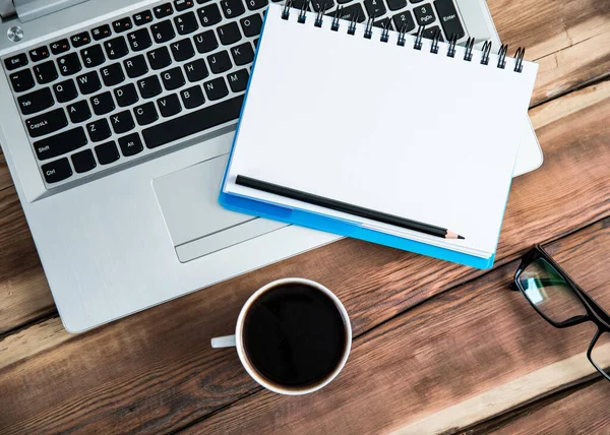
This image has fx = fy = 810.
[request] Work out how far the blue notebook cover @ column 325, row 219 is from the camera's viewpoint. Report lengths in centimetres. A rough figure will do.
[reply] 62 centimetres, roughly.
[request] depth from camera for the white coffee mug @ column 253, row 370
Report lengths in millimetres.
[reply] 595 millimetres.
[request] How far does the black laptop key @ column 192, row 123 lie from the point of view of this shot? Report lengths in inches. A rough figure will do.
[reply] Estimated at 24 inches.
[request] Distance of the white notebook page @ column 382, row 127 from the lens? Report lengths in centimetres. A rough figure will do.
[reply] I'd estimate 62 centimetres.
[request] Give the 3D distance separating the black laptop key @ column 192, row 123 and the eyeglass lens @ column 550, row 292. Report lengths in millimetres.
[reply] Around 318 millimetres.
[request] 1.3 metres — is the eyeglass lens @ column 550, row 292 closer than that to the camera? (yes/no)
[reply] yes
